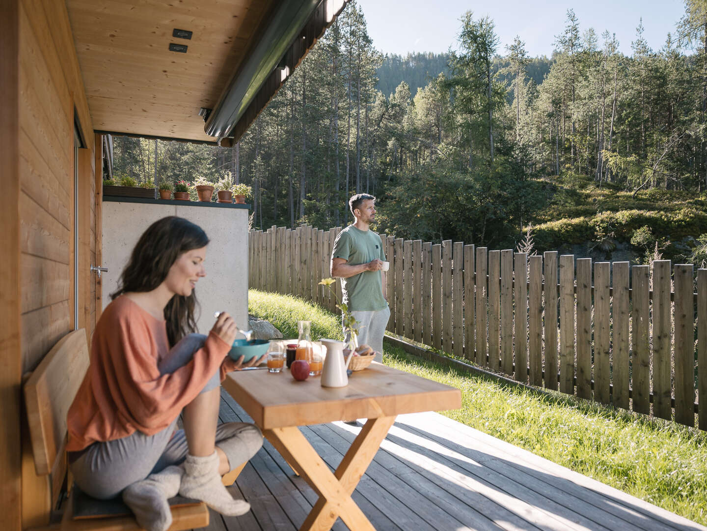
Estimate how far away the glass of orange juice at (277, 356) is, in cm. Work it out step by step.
Endpoints: (276, 340), (275, 372)
Real span ≈ 15.6 cm
Span in pixels = √((276 - 275)² + (372 - 340)²) = 32 px
Focal length ≈ 520 px
Distance = focal length · real span / span in pixels = 520 · 15.6 / 32 = 253.5 cm
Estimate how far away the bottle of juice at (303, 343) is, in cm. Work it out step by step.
Endpoints: (305, 320), (303, 360)
Real span ≈ 19.9 cm
Span in pixels = √((305 - 303)² + (360 - 320)²) = 40 px
Distance = focal length · real span / span in pixels = 520 · 19.9 / 40 = 258.7 cm
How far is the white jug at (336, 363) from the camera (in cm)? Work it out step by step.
Endpoints: (334, 339), (334, 387)
Real span ≈ 20.4 cm
Span in pixels = 387 - 339 = 48 px
Distance = focal length · real span / span in pixels = 520 · 20.4 / 48 = 221.0 cm
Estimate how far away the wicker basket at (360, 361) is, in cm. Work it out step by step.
Endpoints: (347, 368), (375, 355)
Real span ≈ 14.6 cm
Span in pixels = √((375 - 347)² + (368 - 355)²) = 31 px
Distance = focal length · real span / span in pixels = 520 · 14.6 / 31 = 244.9 cm
